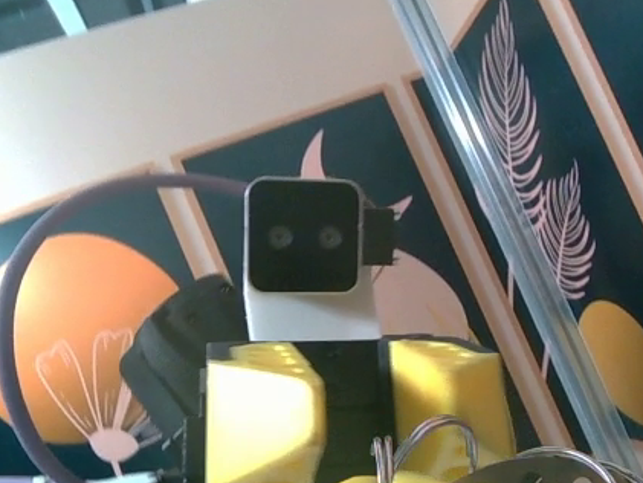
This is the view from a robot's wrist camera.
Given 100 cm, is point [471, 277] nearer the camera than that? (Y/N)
Y
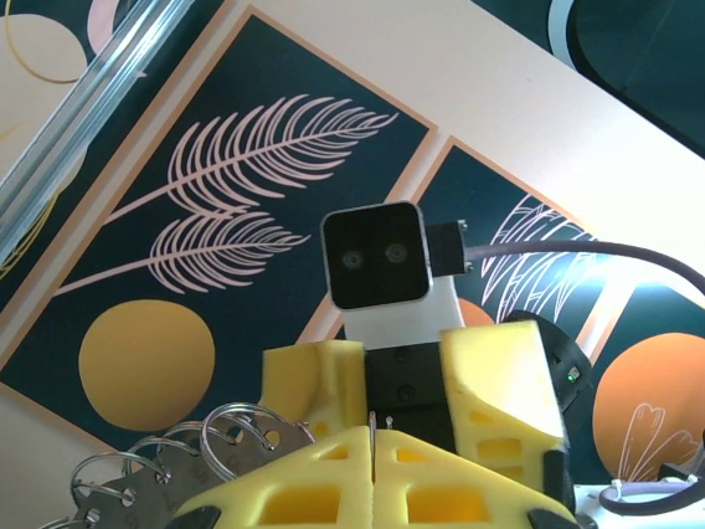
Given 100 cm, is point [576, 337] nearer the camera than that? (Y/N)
Y
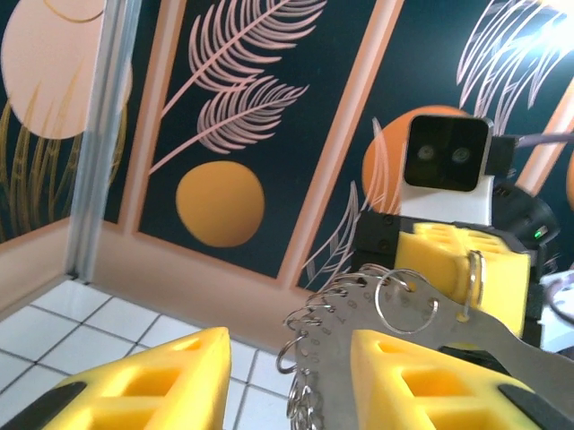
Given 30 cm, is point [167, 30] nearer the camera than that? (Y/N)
N
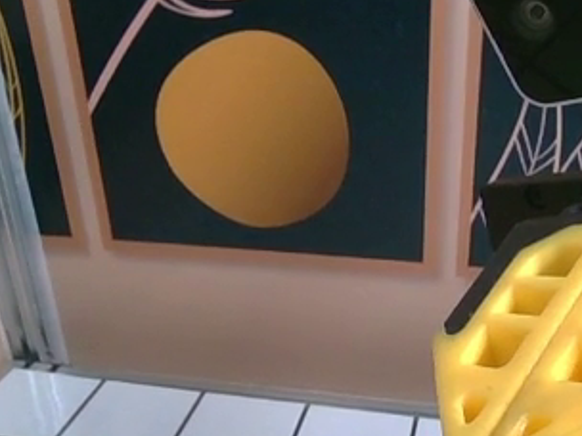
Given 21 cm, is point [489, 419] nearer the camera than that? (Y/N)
Y
